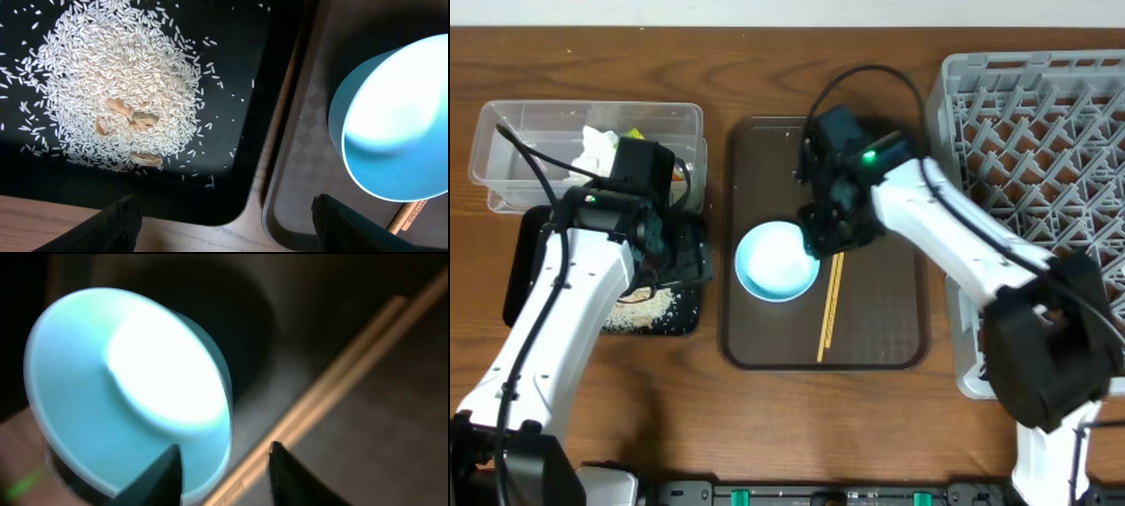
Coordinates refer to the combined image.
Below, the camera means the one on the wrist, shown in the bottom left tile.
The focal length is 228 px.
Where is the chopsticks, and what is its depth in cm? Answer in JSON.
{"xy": [336, 387], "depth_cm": 12.9}
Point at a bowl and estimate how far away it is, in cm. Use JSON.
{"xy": [120, 394], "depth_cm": 16.6}
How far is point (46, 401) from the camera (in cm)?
13.2
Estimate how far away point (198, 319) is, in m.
0.138
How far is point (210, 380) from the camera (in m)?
0.146
